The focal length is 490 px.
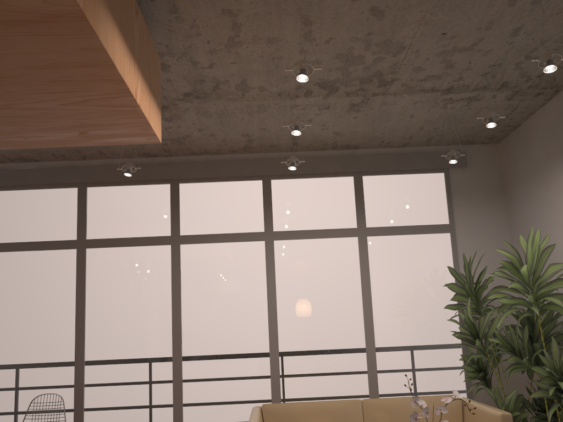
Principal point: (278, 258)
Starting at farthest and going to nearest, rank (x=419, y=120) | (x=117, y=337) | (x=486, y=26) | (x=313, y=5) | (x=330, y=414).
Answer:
(x=117, y=337)
(x=419, y=120)
(x=330, y=414)
(x=486, y=26)
(x=313, y=5)

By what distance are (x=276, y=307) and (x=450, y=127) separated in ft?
8.21

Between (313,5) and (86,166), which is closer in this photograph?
(313,5)

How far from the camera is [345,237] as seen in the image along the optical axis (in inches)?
209

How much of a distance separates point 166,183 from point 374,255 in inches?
95.3

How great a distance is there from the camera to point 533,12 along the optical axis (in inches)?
126

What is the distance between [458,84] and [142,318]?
380cm

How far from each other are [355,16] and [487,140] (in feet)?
9.56

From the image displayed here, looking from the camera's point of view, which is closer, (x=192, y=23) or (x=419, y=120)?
(x=192, y=23)

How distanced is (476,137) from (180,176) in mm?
3256

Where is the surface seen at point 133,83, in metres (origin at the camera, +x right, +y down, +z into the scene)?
(-0.74, -0.89, 2.48)

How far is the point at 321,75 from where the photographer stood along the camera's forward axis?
151 inches

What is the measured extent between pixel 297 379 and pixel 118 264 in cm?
228

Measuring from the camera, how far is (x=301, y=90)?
407cm

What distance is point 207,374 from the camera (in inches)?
200

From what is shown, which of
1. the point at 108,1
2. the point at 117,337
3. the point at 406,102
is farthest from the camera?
the point at 117,337

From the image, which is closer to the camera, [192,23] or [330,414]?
[192,23]

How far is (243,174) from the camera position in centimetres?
536

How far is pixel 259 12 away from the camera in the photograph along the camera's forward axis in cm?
306

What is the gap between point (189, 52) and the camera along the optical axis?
346cm

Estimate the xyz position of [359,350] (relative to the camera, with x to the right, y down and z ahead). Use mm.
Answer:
(864, 974, 5122)

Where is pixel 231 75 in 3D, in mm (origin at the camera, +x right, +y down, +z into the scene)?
(-364, -1429, 3785)

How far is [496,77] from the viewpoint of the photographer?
401cm
